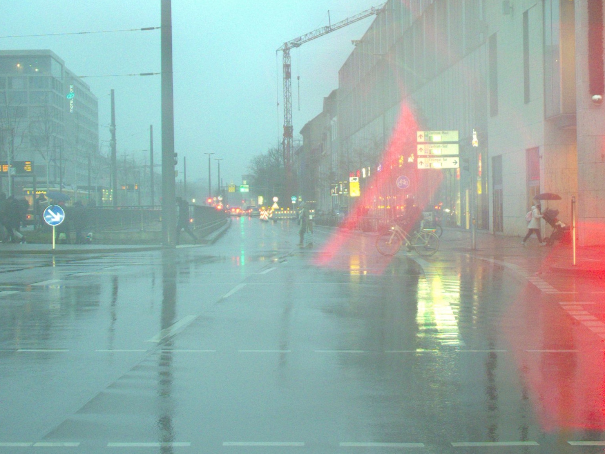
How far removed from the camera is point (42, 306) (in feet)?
129

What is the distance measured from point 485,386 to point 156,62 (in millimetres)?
23459

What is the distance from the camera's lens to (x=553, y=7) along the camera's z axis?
167 ft

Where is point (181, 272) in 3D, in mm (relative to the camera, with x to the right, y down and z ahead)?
(-3580, 1336, 39788)

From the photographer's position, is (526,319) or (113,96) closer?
(113,96)

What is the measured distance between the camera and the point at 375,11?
56.4 m

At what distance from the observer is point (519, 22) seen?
57.4 metres

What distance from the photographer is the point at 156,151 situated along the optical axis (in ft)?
131

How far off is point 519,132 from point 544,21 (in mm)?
4669

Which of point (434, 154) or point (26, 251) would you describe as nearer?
point (26, 251)

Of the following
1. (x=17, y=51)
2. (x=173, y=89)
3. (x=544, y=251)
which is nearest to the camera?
(x=17, y=51)

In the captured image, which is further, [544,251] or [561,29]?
[544,251]

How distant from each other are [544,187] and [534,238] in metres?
4.87

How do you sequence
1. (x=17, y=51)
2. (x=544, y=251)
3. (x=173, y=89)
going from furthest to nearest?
(x=544, y=251) > (x=173, y=89) > (x=17, y=51)

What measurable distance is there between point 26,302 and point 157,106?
6872 mm

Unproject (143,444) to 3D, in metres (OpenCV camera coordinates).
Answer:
(-1.00, 1.35, 8.44)

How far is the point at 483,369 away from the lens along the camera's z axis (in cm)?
5651

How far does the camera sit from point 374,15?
56.3 metres

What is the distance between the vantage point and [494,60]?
56208 millimetres

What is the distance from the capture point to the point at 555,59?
50.8m

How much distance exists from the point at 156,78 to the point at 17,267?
22.4 feet

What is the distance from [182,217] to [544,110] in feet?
51.6

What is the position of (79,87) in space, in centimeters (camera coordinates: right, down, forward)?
(-653, -406, 3950)
